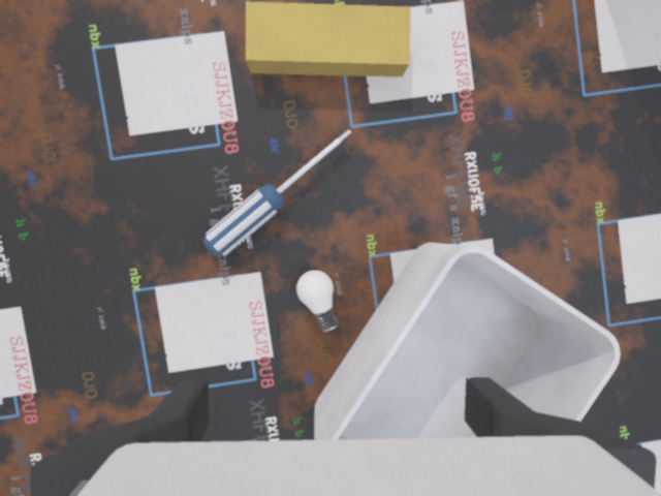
The screwdriver at (257, 209) and the point at (589, 258) sit about 0.249 metres from each other.
From the viewpoint of this photo, the bulb at (318, 298) is 0.270 metres away.
The range from the camera to the point at (265, 52) is 0.264 metres.
